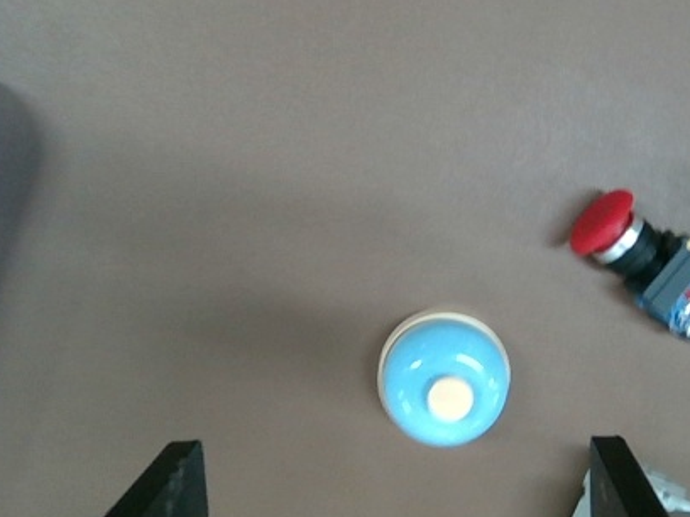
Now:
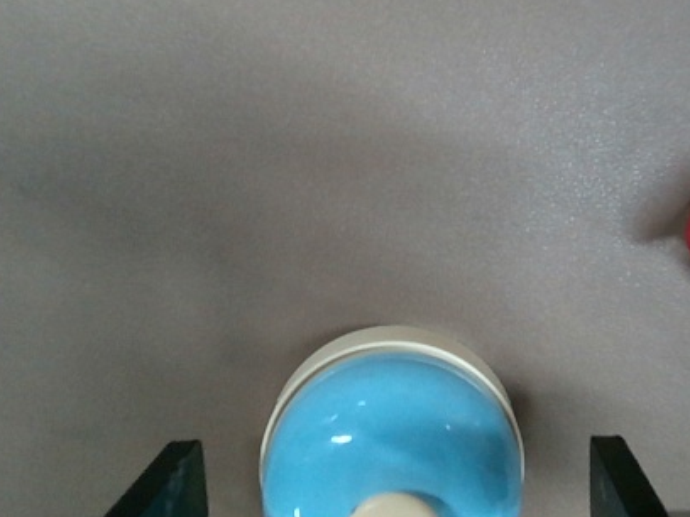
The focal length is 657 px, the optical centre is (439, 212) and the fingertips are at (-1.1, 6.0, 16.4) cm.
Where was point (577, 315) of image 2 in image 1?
[524, 289]
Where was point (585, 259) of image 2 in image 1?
[524, 261]
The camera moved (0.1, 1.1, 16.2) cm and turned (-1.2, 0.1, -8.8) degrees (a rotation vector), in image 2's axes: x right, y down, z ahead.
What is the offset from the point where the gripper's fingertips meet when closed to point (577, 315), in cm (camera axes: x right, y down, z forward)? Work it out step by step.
Same point in image 1: (524, 289)
Lens distortion: small
Without the rotation = (524, 289) rotated by (1.2, -0.1, 8.8) degrees = (511, 287)
Disparity in x = 511 - 577 = -66 px
Pixels from centre = 511 - 439 = 72 px
Depth = (focal length * move right - pixels from centre * move ahead) / disparity = (657 * 0.1 - 72 * 16.2) / (-66) = (65.7 - 1166.4) / (-66) = -1100.7 / (-66) = 16.7 cm
Right of the camera = (x - centre x) * depth / focal length = (577 - 439) * 16.7 / 657 = 3.5 cm
Down from the camera = (y - centre y) * depth / focal length = (315 - 212) * 16.7 / 657 = 2.6 cm
From the fingertips = (right, down, depth) - fingertips = (3.5, 2.6, 16.7) - (-1.1, 6.0, 16.4) = (4.6, -3.4, 0.3) cm
Would the fingertips close on that exact spot? no
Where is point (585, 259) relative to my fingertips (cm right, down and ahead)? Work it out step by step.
Same point in image 1: (524, 261)
Lens distortion: small
Without the rotation = (524, 261) rotated by (1.2, -0.1, 8.8) degrees = (515, 260)
Disparity in x = 515 - 585 = -70 px
Pixels from centre = 515 - 439 = 76 px
Depth = (focal length * move right - pixels from centre * move ahead) / disparity = (657 * 0.1 - 76 * 16.2) / (-70) = (65.7 - 1231.2) / (-70) = -1165.5 / (-70) = 16.6 cm
Right of the camera = (x - centre x) * depth / focal length = (585 - 439) * 16.6 / 657 = 3.7 cm
Down from the camera = (y - centre y) * depth / focal length = (259 - 212) * 16.6 / 657 = 1.2 cm
From the fingertips = (right, down, depth) - fingertips = (3.7, 1.2, 16.6) - (-1.1, 6.0, 16.4) = (4.8, -4.8, 0.2) cm
Would the fingertips close on that exact spot? no
